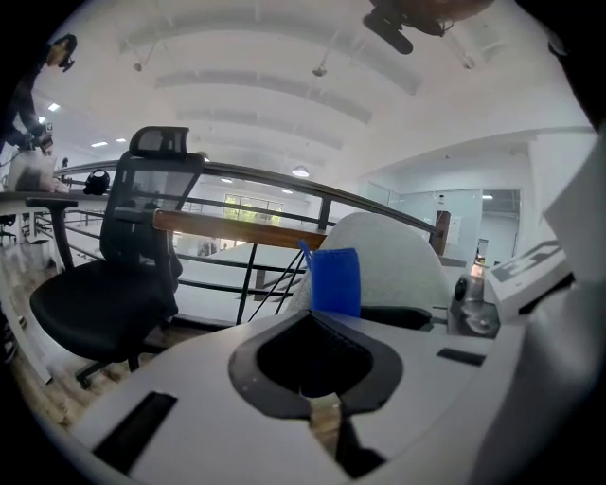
front-most of the cloth @ [333, 281], pixel [219, 169] = cloth @ [333, 281]
the cloth @ [333, 281] distance from pixel [419, 141] (meters) = 2.74
estimated depth of pixel [238, 287] (meters) = 0.91
pixel [419, 141] vs pixel [236, 275] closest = pixel [236, 275]
